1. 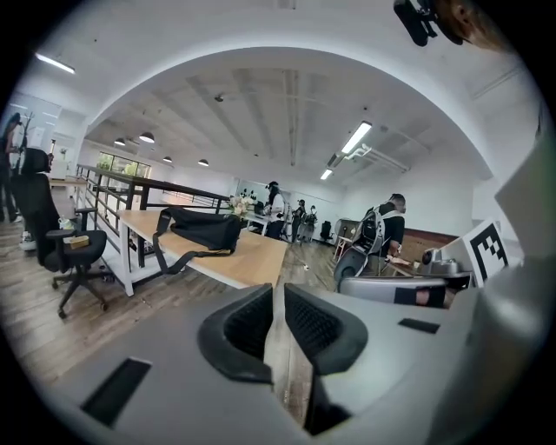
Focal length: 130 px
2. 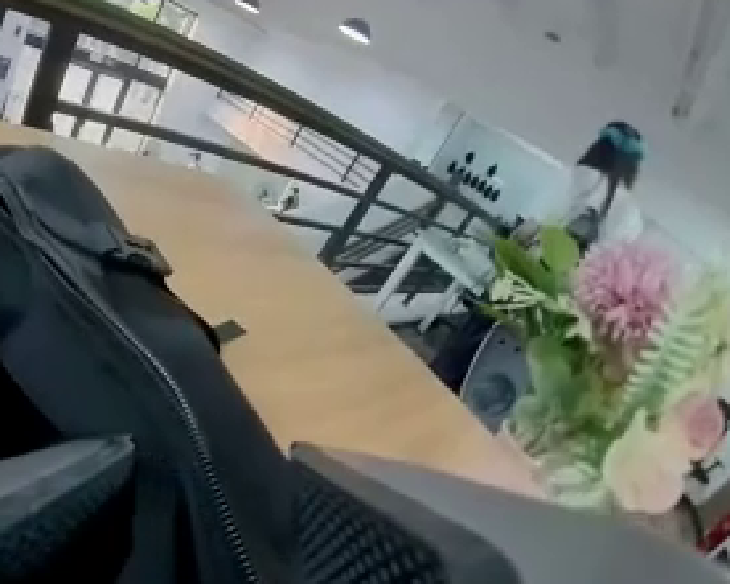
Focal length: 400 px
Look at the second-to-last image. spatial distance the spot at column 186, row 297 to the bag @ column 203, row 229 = 0.97 m
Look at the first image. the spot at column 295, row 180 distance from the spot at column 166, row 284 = 5.66 m
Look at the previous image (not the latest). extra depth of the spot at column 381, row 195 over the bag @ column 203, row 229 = 2.45 m
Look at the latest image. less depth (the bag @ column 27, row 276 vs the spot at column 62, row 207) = the bag @ column 27, row 276
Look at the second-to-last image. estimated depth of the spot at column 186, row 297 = 1.03 m
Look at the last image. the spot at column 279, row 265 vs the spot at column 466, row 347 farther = the spot at column 466, row 347
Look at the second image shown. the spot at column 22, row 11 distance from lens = 0.43 m
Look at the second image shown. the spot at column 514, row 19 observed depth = 4.79 m
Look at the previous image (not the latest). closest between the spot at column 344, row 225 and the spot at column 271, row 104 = the spot at column 271, row 104
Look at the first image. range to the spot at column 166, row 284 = 1.06 m
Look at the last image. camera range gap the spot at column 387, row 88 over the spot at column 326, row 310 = 5.72 m
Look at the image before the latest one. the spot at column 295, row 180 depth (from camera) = 5.74 m
